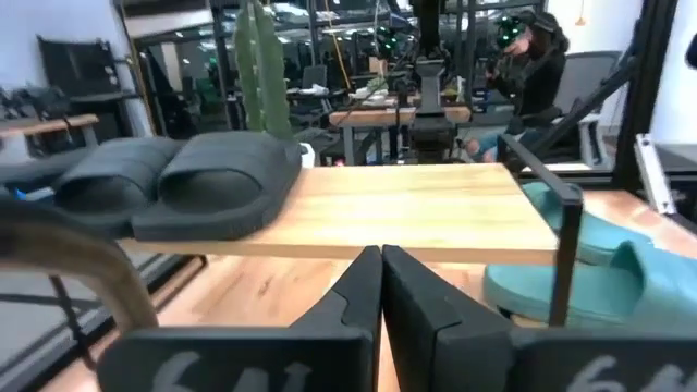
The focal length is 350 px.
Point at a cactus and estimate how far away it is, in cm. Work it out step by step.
Pixel: (257, 44)
Opposite edges: (240, 72), (283, 67)
Size in the image = √((283 - 240)² + (72 - 67)²) = 43 px
Real size ≈ 6.4 cm
Distance from the camera = focal length × real size / size in the image = 350 × 6.4 / 43 = 52.1 cm
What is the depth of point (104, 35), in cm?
435.2
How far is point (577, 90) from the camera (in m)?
2.167
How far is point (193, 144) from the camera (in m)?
0.301
